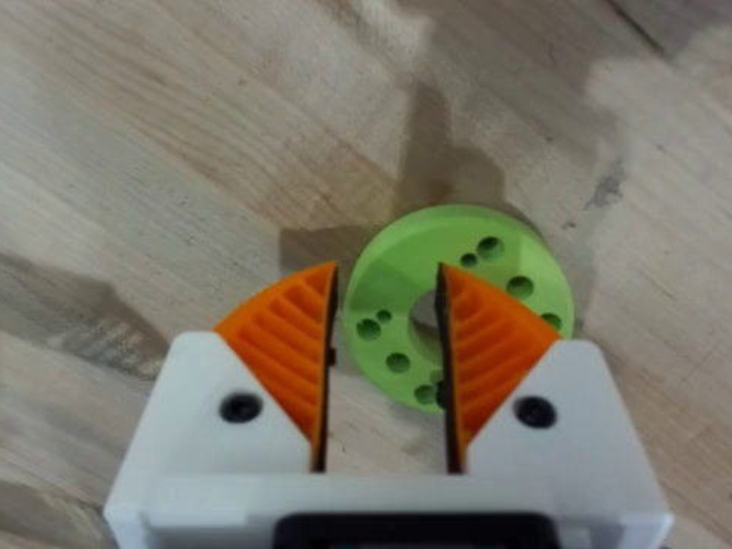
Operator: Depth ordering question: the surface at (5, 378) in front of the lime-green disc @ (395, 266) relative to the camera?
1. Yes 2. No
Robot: 2
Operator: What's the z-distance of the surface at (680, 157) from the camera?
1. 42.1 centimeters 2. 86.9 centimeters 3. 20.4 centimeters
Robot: 3
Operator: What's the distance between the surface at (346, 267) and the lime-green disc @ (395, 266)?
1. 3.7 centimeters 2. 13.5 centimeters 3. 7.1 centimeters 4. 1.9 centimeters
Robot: 1
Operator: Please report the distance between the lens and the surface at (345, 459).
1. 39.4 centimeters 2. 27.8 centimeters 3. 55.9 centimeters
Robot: 2
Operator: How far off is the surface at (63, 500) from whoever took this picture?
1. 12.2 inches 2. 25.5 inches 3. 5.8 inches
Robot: 1
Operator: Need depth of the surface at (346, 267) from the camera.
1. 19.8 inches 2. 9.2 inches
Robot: 2
